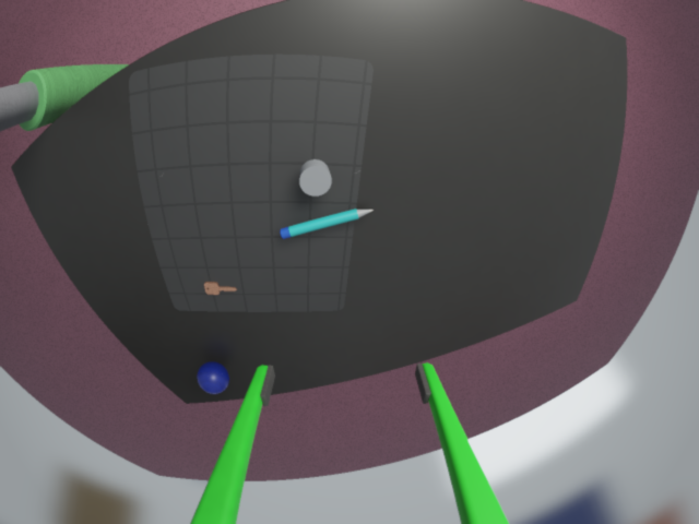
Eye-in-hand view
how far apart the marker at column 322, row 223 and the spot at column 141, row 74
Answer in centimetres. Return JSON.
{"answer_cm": 30.5}
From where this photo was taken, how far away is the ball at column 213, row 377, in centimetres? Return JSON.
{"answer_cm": 46.1}
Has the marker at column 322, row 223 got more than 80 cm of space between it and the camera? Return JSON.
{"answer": false}
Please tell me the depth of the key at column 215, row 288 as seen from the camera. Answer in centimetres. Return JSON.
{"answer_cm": 39.9}
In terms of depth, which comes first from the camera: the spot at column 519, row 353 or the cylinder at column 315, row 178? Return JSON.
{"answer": "cylinder at column 315, row 178"}
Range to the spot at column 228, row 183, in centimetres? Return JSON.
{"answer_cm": 31.7}
